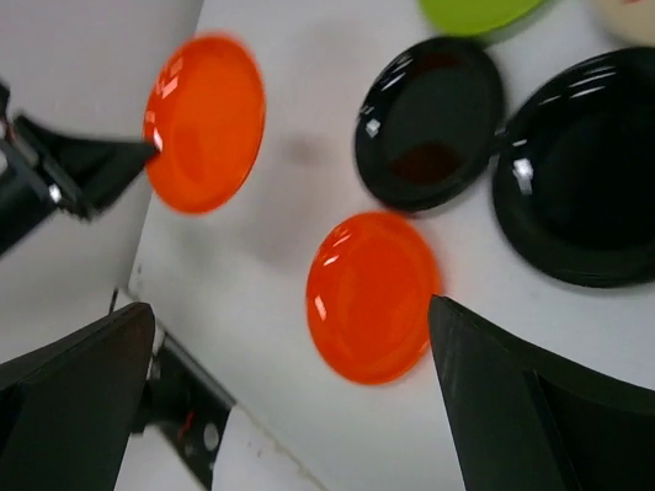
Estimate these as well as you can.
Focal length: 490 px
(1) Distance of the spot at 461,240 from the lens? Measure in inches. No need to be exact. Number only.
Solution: 15
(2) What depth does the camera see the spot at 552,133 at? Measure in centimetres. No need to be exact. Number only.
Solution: 34
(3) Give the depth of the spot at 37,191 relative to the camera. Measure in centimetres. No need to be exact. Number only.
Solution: 38
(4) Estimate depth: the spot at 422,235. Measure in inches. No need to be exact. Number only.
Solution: 16
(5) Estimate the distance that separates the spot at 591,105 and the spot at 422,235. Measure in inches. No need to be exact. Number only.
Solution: 6
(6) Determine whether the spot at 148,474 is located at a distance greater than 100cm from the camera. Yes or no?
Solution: No.
